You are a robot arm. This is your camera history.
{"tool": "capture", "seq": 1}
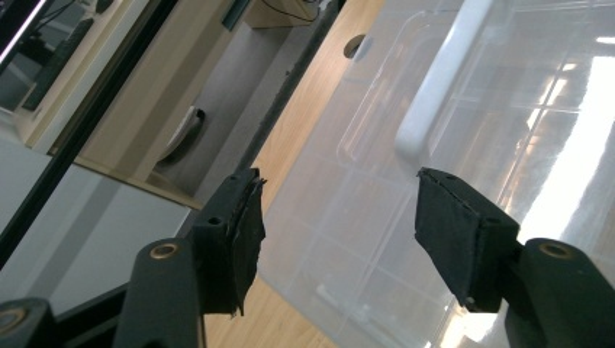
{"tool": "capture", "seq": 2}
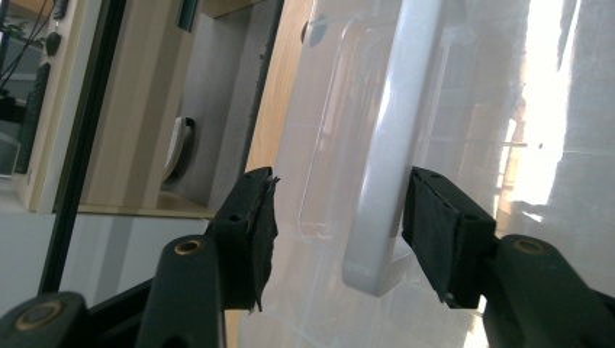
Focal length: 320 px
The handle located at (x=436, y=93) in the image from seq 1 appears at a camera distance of 14 centimeters.
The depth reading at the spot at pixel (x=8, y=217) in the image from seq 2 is 100 centimeters.
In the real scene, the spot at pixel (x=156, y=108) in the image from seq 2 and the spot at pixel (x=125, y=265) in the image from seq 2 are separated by 65 centimeters, point to point.
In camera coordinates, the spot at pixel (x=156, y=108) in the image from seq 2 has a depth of 129 centimeters.
